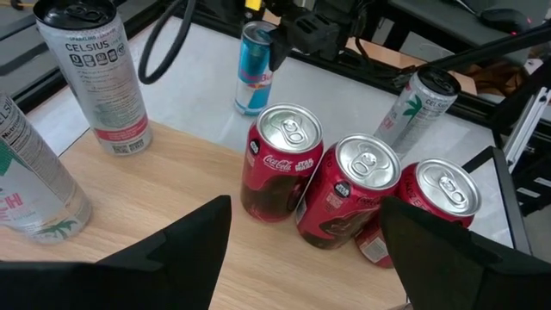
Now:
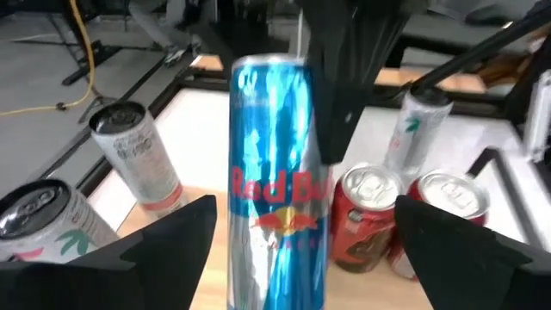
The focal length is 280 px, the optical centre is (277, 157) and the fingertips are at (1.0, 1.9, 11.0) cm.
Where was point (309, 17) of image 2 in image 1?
out of view
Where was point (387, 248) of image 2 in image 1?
[360, 229]
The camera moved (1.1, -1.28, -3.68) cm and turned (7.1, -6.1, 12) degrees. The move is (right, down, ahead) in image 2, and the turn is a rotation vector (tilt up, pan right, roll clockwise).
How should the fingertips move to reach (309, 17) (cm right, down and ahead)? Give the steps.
Same point in image 1: out of view, so can't triangulate
Depth by eye ≈ 10.9 cm
Right of the camera = (x - centre x) * depth / focal length = (309 - 277) * 10.9 / 280 = 1.2 cm
Down from the camera = (y - centre y) * depth / focal length = (17 - 157) * 10.9 / 280 = -5.5 cm
From the fingertips = (right, down, depth) - fingertips = (1.2, -5.5, 10.9) - (1.0, 1.9, 11.0) = (0.2, -7.4, -0.1) cm
Between the fingers? no
